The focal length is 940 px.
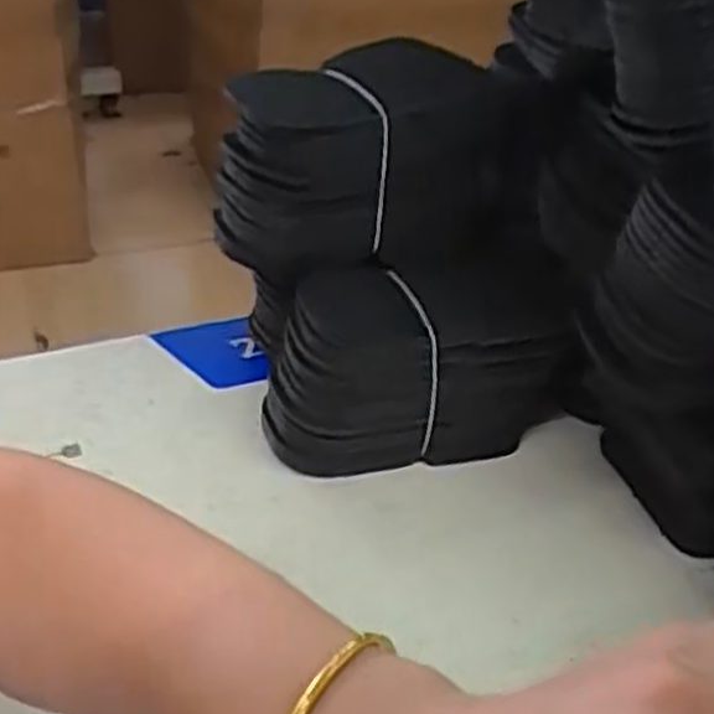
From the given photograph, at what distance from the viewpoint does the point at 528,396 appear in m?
0.551

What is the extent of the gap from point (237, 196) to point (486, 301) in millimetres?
154

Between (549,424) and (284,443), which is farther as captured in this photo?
(549,424)

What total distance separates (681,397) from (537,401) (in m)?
0.113

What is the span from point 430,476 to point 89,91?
2.363 m

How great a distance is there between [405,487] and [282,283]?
0.465 feet

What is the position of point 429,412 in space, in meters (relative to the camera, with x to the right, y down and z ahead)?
(0.040, 0.031, 0.523)

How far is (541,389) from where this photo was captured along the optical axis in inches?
21.59

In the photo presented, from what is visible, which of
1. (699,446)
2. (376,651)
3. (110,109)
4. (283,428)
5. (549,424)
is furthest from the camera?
(110,109)

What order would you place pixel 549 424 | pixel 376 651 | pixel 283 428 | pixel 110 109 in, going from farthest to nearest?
1. pixel 110 109
2. pixel 549 424
3. pixel 283 428
4. pixel 376 651

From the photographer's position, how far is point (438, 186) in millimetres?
543

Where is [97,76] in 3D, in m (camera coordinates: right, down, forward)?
(-0.725, -0.782, 2.627)

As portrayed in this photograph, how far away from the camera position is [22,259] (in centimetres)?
207.0

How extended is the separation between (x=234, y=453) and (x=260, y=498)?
0.121 feet

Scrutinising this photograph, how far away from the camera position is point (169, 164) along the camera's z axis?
2554 millimetres

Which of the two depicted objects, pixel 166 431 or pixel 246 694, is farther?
pixel 166 431

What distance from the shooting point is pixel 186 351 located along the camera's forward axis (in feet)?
2.069

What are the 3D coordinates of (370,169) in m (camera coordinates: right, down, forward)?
(0.007, -0.099, 0.502)

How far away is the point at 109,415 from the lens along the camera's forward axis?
1.895 feet

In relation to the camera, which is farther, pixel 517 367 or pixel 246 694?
pixel 517 367

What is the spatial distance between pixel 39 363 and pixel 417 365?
0.868 ft

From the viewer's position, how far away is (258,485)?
540 mm

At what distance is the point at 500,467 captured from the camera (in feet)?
1.849
